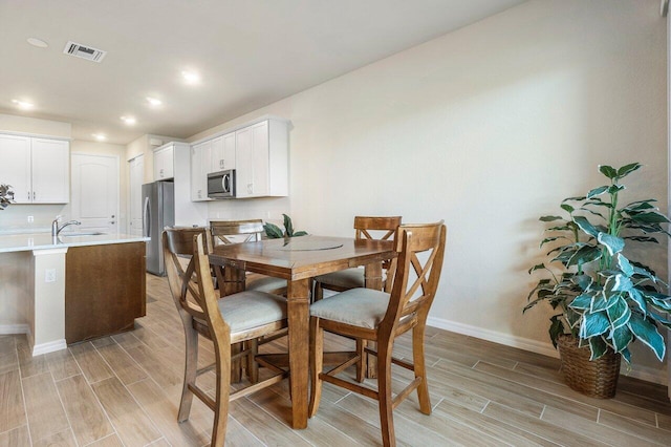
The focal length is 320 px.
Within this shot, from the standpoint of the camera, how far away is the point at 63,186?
5.18 m

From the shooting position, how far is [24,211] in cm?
513

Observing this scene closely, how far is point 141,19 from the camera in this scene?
8.13ft

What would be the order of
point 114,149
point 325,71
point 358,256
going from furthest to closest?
point 114,149, point 325,71, point 358,256

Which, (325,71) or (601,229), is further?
(325,71)

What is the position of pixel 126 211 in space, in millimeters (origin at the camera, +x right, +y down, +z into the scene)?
(-4487, -259, 6805)

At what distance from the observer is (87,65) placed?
3221mm

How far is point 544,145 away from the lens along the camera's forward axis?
2.28 metres

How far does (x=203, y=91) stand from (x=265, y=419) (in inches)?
148

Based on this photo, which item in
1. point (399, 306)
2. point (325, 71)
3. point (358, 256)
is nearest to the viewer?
point (399, 306)

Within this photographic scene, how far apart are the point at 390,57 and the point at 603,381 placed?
3015 mm

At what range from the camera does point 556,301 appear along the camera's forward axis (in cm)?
201

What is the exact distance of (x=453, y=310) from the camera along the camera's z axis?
2.78 m

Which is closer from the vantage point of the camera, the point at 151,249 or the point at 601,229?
the point at 601,229

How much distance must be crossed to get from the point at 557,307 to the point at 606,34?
184cm

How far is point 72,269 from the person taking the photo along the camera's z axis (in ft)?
8.56

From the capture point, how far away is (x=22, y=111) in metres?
4.64

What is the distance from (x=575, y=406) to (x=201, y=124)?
229 inches

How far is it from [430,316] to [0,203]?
3.97 metres

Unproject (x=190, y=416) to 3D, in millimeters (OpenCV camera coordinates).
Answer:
(-753, 997, 1645)

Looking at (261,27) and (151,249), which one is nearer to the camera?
(261,27)

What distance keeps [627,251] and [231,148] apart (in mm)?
4484

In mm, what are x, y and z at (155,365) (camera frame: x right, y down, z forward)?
(-1252, 989, 2209)
